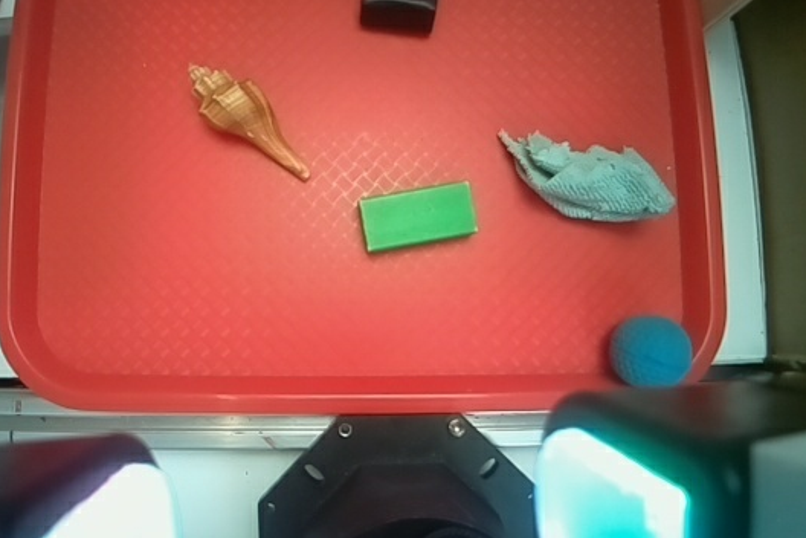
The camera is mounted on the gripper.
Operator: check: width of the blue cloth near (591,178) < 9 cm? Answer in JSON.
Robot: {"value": true}
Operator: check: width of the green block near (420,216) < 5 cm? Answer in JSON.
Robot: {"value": true}
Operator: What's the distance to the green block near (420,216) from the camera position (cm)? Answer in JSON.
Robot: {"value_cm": 27.8}
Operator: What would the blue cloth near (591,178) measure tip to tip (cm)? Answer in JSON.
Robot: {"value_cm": 8.2}
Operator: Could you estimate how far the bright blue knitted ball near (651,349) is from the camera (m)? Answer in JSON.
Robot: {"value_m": 0.254}
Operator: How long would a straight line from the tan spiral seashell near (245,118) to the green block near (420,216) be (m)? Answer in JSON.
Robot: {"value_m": 0.110}
